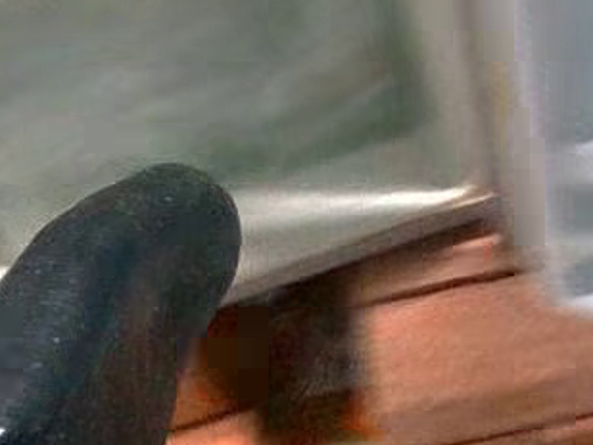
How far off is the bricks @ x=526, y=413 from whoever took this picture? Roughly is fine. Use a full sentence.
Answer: Looking through the camera, the bricks @ x=526, y=413 is about 21 inches away.
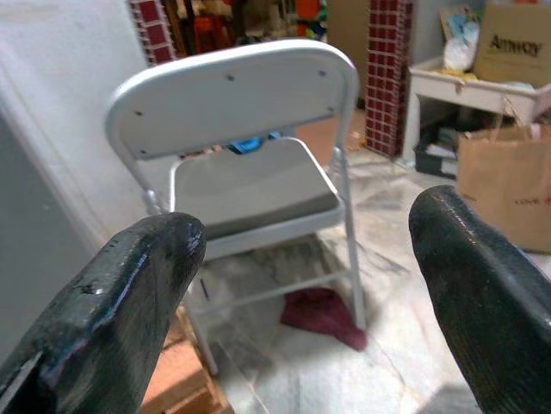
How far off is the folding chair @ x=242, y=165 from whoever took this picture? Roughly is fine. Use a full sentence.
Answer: Looking through the camera, the folding chair @ x=242, y=165 is about 36 inches away.
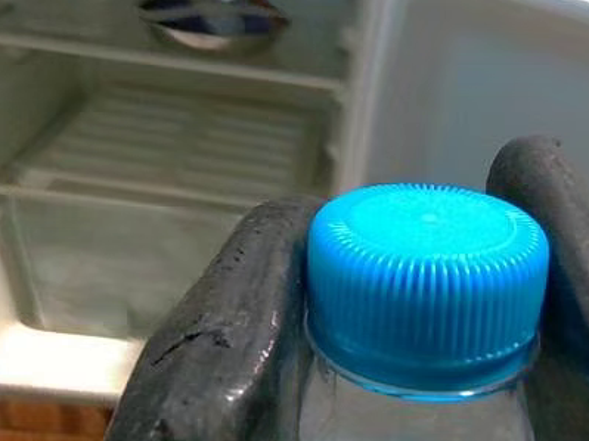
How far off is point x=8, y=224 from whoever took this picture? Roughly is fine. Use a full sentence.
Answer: Looking through the camera, point x=8, y=224 is about 29 inches away.
